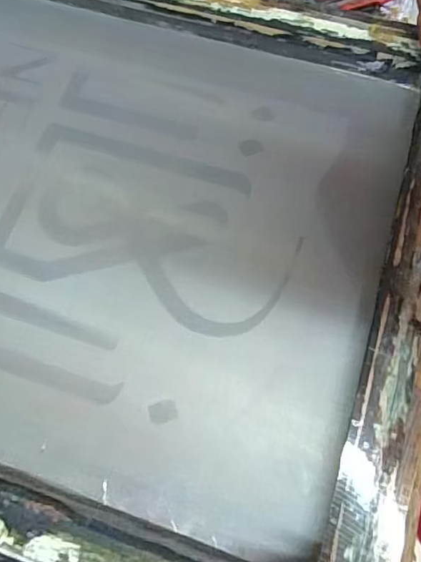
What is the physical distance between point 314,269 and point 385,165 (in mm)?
114

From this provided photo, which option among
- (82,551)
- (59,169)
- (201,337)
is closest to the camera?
(82,551)

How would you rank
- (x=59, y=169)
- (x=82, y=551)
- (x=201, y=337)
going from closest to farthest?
1. (x=82, y=551)
2. (x=201, y=337)
3. (x=59, y=169)

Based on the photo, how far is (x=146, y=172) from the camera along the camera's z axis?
1.435 feet

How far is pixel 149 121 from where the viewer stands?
445mm

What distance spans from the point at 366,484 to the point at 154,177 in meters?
0.285

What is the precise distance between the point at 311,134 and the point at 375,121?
0.061m

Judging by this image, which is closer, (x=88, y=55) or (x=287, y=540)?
(x=287, y=540)

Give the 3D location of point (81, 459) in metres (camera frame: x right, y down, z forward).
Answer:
(-0.093, 0.125, 0.404)

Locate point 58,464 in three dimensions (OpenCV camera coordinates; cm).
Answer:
(-10.9, 12.8, 40.5)

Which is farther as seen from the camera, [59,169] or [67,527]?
[59,169]

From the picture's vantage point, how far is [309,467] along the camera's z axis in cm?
38.2

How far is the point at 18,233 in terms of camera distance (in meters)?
0.438

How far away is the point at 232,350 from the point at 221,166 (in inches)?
6.21

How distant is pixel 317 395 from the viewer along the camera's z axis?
38.9 centimetres

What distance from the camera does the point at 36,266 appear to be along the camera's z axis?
431 millimetres

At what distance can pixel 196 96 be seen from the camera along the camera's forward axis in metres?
0.437

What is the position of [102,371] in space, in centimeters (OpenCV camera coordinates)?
(-8.3, 6.5, 41.3)

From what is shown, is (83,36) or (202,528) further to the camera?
(83,36)

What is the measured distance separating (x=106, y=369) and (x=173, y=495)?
0.102 m

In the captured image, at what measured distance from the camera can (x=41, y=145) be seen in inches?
18.01

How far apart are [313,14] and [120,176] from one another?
0.753 feet

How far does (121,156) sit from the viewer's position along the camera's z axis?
445 millimetres
